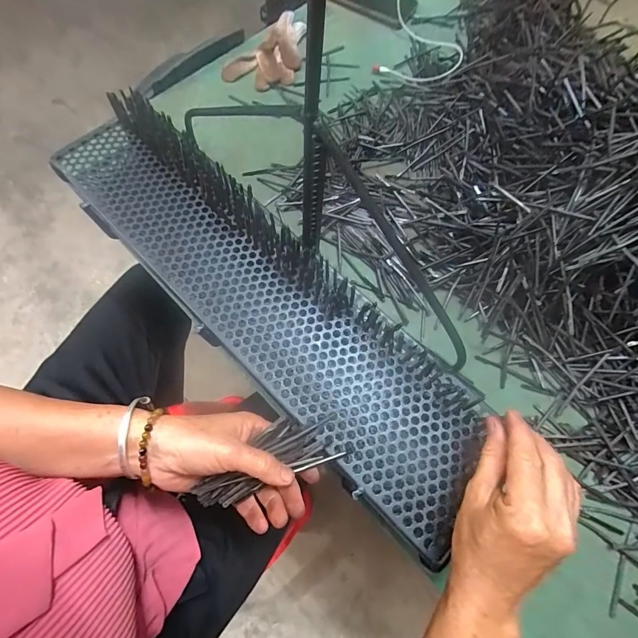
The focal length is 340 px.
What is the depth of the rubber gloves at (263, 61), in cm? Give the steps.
Endpoints: (222, 79), (294, 14)
Physical size ≈ 17.2 cm
Apparent size = √((294 - 222)² + (79 - 14)²) = 97 px
Distance from the camera = focal length · physical size / apparent size = 340 · 17.2 / 97 = 60.3 cm
